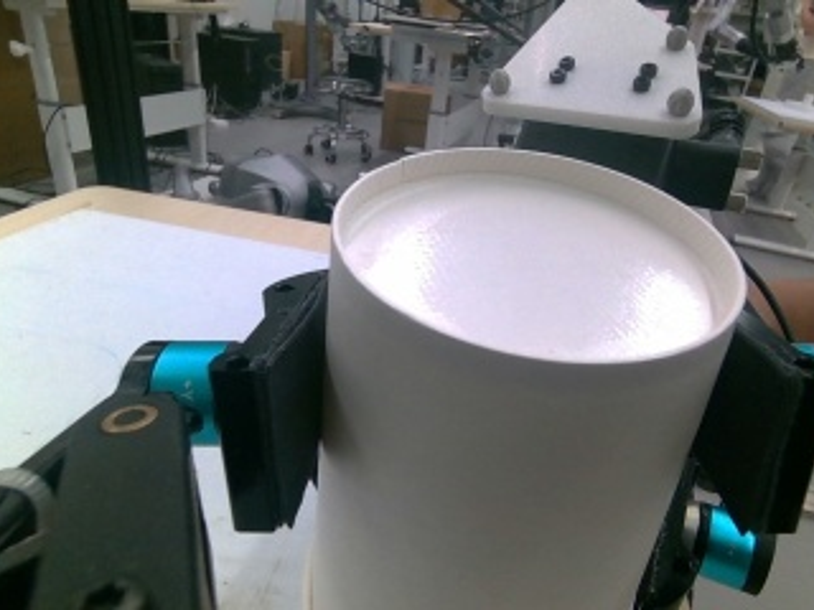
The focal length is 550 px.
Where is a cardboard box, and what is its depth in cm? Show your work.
Location: (405, 100)
Endpoints: (402, 148), (408, 85)
Size in the image = √((408 − 402)² + (148 − 85)²) = 63 px
Real size ≈ 36.6 cm
Depth = focal length × real size ÷ size in the image = 550 × 36.6 ÷ 63 = 319.5 cm
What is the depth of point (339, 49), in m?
4.566
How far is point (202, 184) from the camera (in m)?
2.241
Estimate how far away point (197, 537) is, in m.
0.053
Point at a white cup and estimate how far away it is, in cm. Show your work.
Location: (538, 288)
Endpoints: (328, 373), (706, 400)
Size in the image = √((706 − 328)² + (400 − 373)²) = 379 px
Real size ≈ 5.5 cm
Depth = focal length × real size ÷ size in the image = 550 × 5.5 ÷ 379 = 8.0 cm
